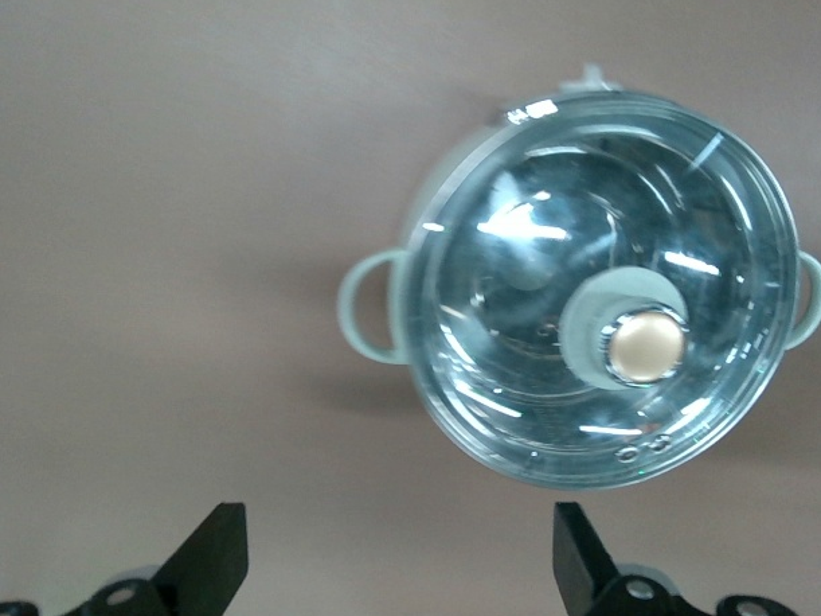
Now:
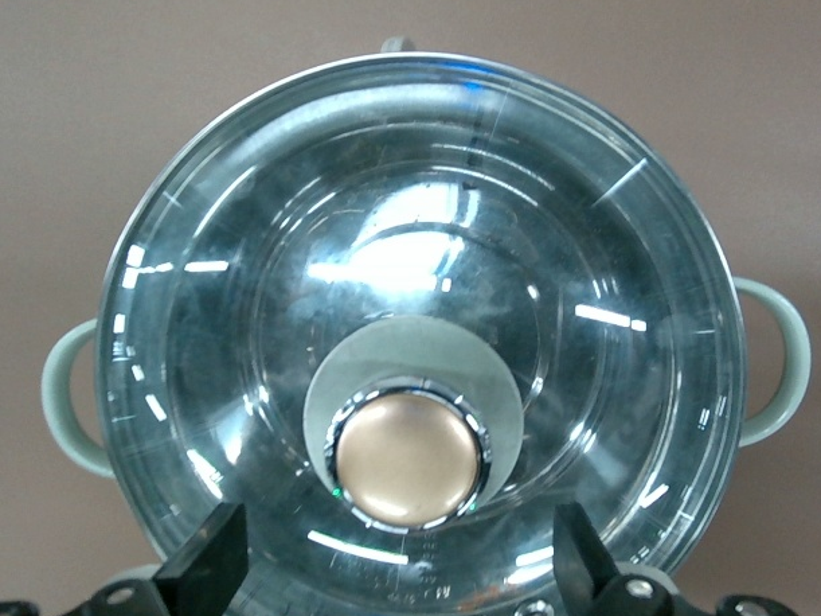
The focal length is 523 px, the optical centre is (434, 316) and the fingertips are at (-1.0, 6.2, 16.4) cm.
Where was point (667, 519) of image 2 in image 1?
[745, 374]
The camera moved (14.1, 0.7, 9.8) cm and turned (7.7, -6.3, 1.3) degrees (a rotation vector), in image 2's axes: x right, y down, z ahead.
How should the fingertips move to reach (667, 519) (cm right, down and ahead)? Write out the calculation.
Match in image 1: (745, 374)
Lens distortion: small
Corrected for the turn = (745, 374) rotated by (-7.7, 6.3, -1.3) degrees = (840, 446)
Parallax in x = 840 - 667 = 173 px
Pixels from centre = 840 - 434 = 406 px
Depth = (focal length * move right - pixels from centre * move ahead) / parallax = (523 * 14.1 - 406 * 9.8) / 173 = (7374.3 - 3978.8) / 173 = 3395.5 / 173 = 19.6 cm
Right of the camera = (x - centre x) * depth / focal length = (667 - 434) * 19.6 / 523 = 8.7 cm
Down from the camera = (y - centre y) * depth / focal length = (519 - 316) * 19.6 / 523 = 7.6 cm
Offset = (right, down, depth) - fingertips = (8.7, 7.6, 19.6) - (-1.0, 6.2, 16.4) = (9.7, 1.4, 3.2) cm
Between the fingers? no
